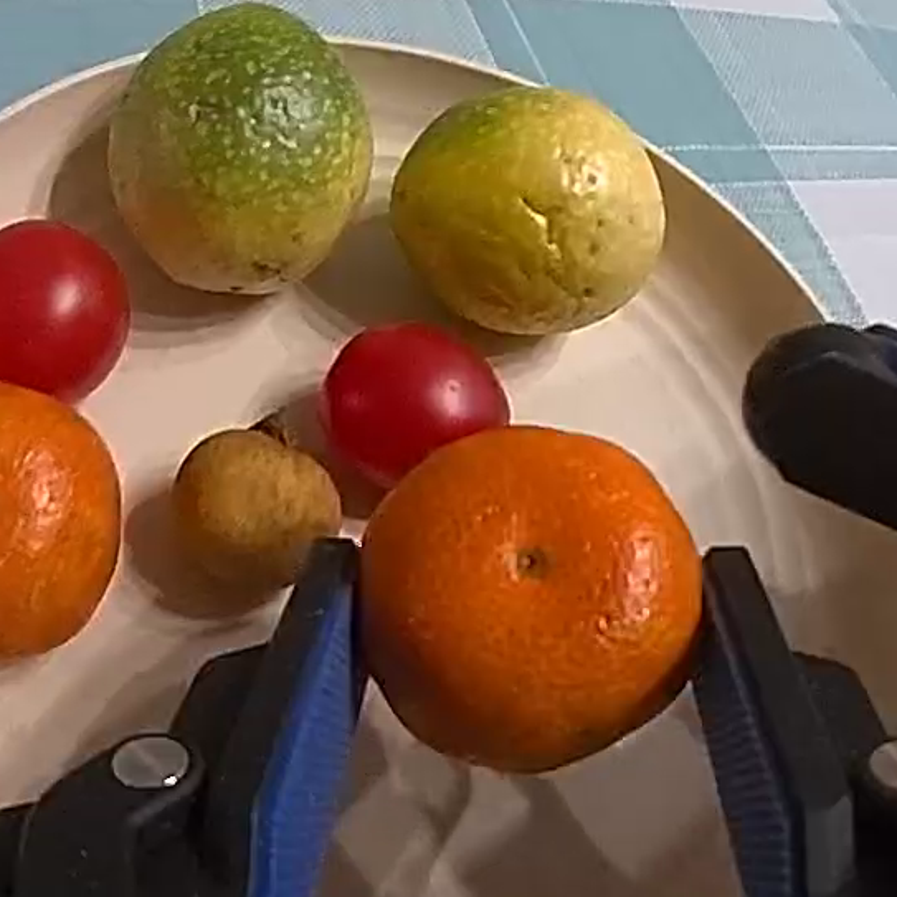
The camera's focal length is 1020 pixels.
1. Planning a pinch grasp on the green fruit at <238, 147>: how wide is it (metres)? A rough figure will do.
0.05 m
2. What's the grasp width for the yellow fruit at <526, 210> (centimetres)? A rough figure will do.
5 cm
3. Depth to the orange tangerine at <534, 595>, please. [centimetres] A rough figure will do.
10 cm
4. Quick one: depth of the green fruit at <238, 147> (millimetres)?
160 mm
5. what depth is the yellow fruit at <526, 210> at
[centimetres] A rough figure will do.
17 cm
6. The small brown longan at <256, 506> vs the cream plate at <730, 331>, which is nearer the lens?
The small brown longan
